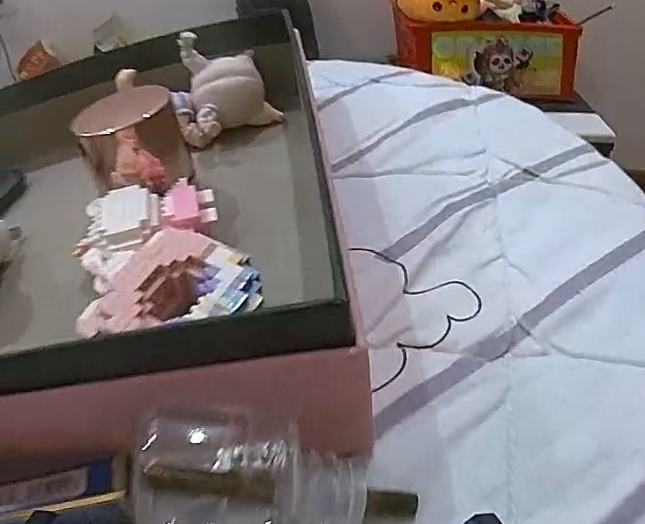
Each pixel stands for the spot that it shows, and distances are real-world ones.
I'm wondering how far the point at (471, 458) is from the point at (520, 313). 2.3 inches.
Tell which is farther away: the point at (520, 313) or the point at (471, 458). The point at (520, 313).
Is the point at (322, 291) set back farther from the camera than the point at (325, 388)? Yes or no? Yes.
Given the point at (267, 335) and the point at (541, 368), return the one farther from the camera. The point at (541, 368).
